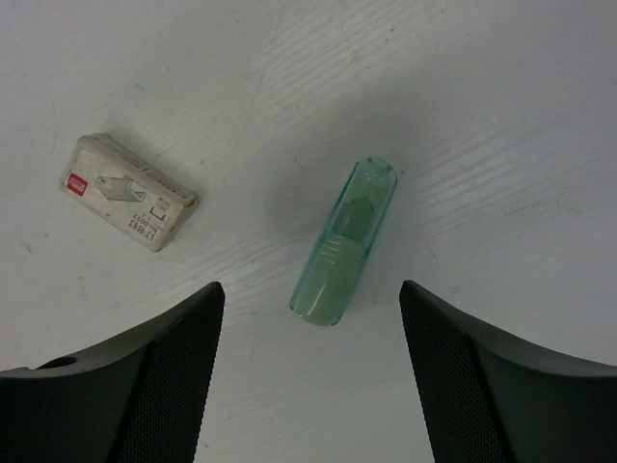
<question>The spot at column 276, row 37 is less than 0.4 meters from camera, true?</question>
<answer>Yes.</answer>
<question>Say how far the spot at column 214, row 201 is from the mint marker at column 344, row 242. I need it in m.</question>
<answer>0.067 meters.</answer>
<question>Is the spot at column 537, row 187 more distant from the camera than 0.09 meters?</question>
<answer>Yes.</answer>
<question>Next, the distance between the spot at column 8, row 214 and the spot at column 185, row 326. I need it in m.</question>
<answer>0.161 meters.</answer>
